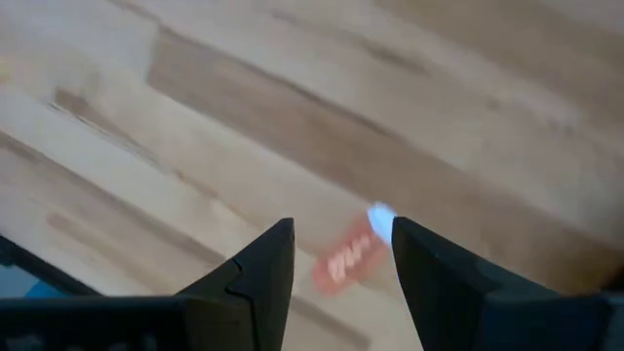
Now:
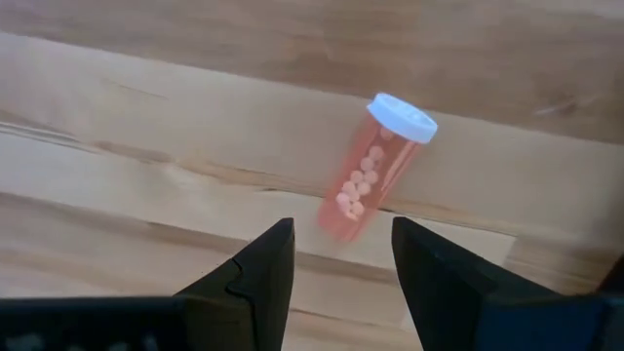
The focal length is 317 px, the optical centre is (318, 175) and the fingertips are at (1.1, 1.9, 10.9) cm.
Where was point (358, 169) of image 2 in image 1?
[349, 246]
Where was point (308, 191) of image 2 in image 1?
[308, 250]
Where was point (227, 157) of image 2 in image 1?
[260, 209]
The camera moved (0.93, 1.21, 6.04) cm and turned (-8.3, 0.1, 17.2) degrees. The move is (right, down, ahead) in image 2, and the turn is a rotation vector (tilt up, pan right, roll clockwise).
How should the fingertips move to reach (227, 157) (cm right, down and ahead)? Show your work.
In image 1: (260, 209)
Lens distortion: small
Corrected for the turn = (260, 209) rotated by (8.3, -0.1, -17.2) degrees = (266, 179)
Parallax in x = 266 − 227 = 39 px
Pixels from centre = 266 − 318 = -52 px
Depth = (focal length × move right − pixels from centre × move ahead) ÷ parallax = (317 × 0.93 − (-52) × 6.04) ÷ 39 = (294.81 − (-314.08)) ÷ 39 = 608.89 ÷ 39 = 15.6 cm
Right of the camera = (x − centre x) × depth ÷ focal length = (227 − 318) × 15.6 ÷ 317 = -4.5 cm
Down from the camera = (y − centre y) × depth ÷ focal length = (157 − 175) × 15.6 ÷ 317 = -0.9 cm
From the fingertips = (right, down, depth) − fingertips = (-4.5, -0.9, 15.6) − (1.1, 1.9, 10.9) = (-5.6, -2.8, 4.7) cm
If I closed now, would that point be between the fingertips? no
